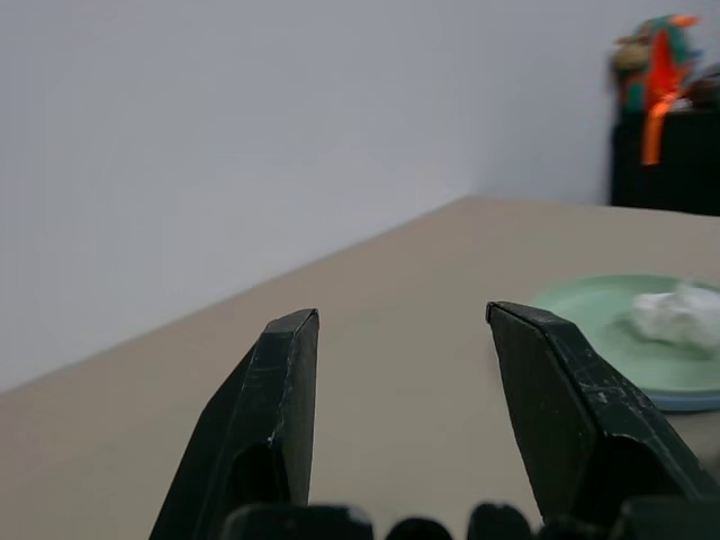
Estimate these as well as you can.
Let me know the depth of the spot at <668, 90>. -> Approximately 1049 mm
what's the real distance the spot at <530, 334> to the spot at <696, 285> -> Approximately 441 mm
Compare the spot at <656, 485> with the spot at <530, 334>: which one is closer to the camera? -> The spot at <656, 485>
